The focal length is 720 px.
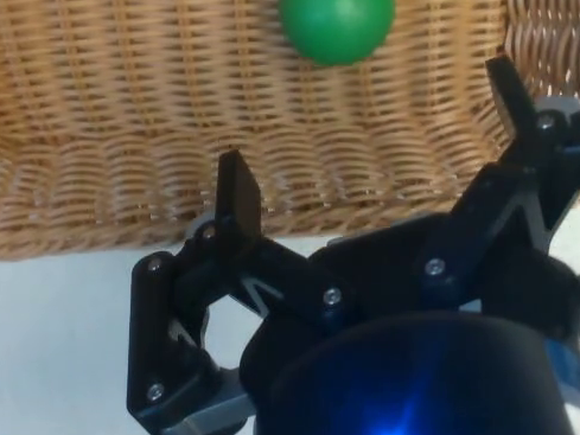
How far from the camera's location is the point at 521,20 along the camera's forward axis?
0.303 m

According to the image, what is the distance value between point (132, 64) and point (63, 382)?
21.2 centimetres

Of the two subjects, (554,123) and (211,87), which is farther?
(211,87)

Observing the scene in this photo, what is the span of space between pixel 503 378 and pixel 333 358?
2.8 cm

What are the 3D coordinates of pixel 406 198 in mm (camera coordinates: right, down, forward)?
(49, -8, 303)

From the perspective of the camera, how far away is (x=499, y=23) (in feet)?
1.013

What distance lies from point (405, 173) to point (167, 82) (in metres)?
0.112

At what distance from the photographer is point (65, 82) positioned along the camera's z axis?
1.043ft

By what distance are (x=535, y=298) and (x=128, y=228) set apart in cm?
20.0

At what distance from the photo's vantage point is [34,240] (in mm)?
300

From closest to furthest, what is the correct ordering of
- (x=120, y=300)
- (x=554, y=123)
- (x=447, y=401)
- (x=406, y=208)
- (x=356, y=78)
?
(x=447, y=401)
(x=554, y=123)
(x=406, y=208)
(x=356, y=78)
(x=120, y=300)

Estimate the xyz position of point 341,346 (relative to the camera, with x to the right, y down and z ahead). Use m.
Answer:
(0.009, 0.022, 0.125)

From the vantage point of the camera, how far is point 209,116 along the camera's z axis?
1.085ft

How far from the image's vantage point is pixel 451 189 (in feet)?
1.004

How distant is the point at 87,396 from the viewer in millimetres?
438

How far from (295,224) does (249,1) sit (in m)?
0.096

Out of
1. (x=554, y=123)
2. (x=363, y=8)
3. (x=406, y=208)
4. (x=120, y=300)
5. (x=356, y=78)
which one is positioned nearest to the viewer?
(x=554, y=123)

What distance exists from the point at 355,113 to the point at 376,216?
0.190ft

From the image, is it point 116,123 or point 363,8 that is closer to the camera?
point 363,8

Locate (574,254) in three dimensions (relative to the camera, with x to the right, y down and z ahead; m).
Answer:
(0.151, 0.020, 0.387)

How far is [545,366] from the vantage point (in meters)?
0.116

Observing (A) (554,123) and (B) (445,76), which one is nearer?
(A) (554,123)

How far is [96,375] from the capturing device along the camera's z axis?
0.428m
